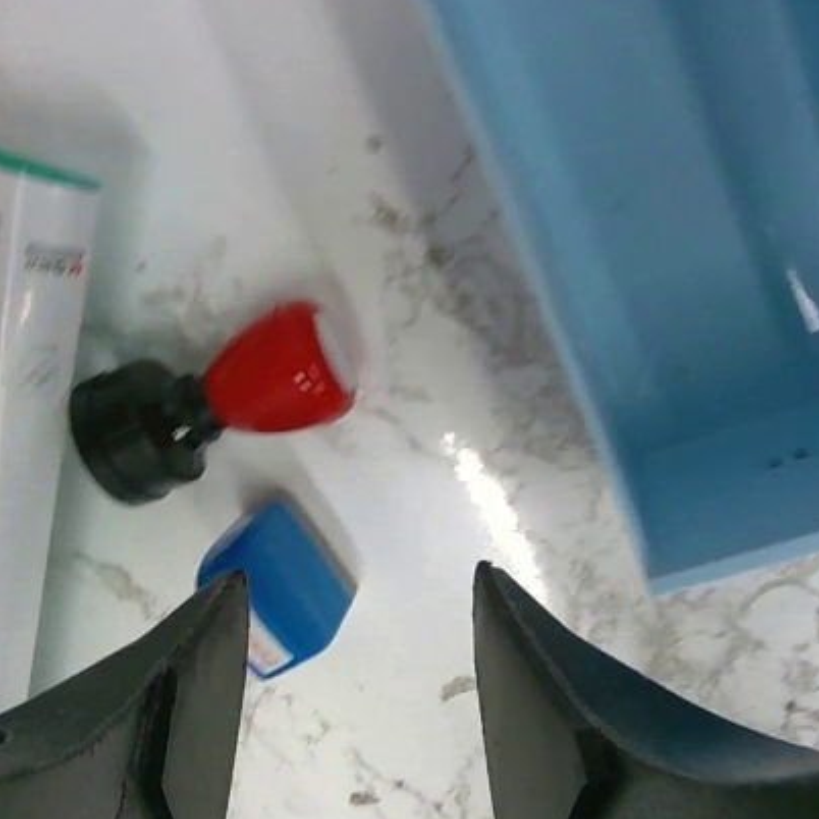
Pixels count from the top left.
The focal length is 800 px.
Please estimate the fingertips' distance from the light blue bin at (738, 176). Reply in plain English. The light blue bin at (738, 176) is located 145 millimeters from the end effector's fingertips.
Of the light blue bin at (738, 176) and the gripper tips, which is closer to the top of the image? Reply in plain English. The light blue bin at (738, 176) is nearer the top of the image than the gripper tips.
